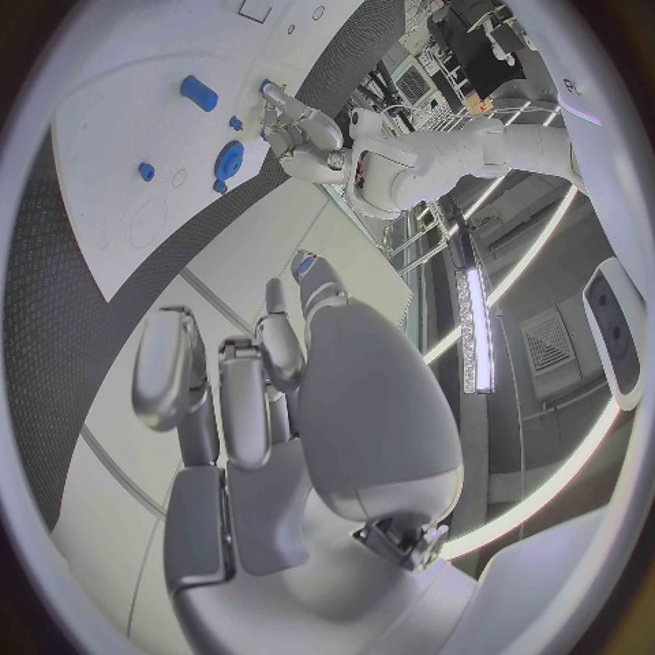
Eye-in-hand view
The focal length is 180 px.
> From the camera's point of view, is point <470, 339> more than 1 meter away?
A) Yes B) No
B
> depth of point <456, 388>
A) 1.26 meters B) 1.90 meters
B
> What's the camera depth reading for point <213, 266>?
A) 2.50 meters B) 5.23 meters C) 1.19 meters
C
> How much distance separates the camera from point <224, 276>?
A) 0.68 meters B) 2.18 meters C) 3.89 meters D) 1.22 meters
D
